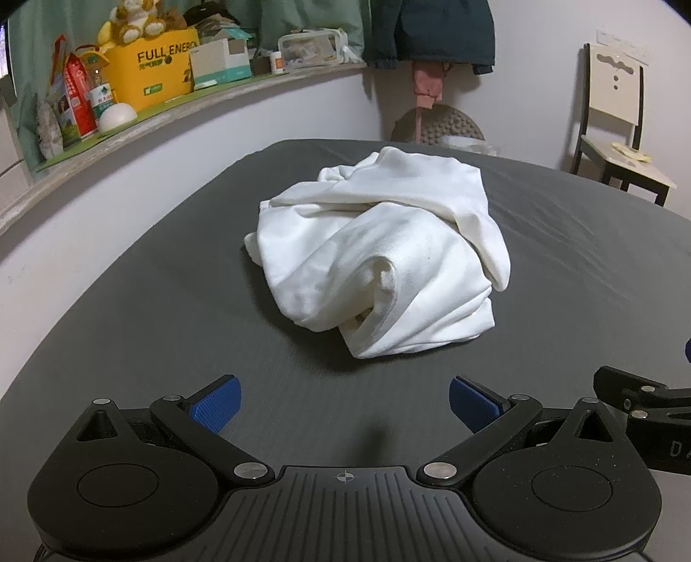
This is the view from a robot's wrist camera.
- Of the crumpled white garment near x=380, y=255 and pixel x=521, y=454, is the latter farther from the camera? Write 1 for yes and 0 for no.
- 0
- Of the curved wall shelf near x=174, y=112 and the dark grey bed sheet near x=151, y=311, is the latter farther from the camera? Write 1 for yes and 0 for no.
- 0
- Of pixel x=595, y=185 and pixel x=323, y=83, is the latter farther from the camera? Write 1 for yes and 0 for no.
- 1
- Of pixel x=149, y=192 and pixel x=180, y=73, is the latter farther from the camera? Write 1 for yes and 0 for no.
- 1
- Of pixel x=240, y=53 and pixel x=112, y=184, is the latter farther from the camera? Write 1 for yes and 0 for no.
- 0
